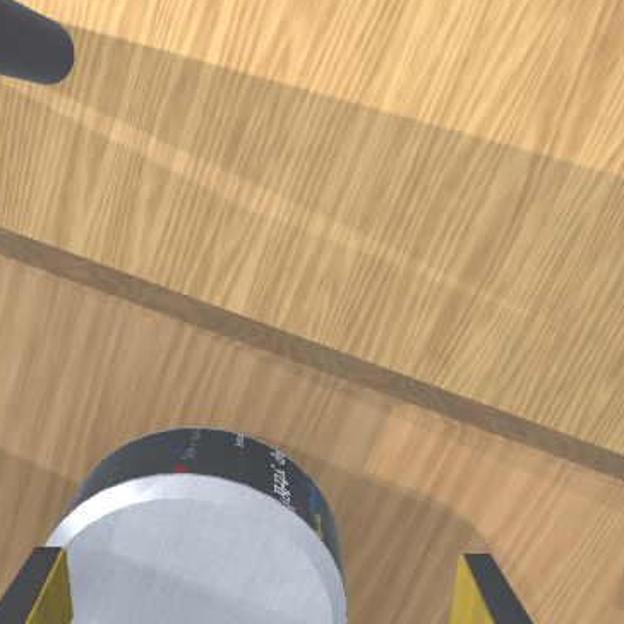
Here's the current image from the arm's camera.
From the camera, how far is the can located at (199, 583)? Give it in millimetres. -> 153 mm
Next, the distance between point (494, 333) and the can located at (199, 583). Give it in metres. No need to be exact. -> 0.93 m
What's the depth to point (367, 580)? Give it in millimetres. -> 196 mm
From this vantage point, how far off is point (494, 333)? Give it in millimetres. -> 1024 mm
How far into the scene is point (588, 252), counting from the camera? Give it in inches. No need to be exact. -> 39 in
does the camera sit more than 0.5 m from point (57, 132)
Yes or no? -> yes
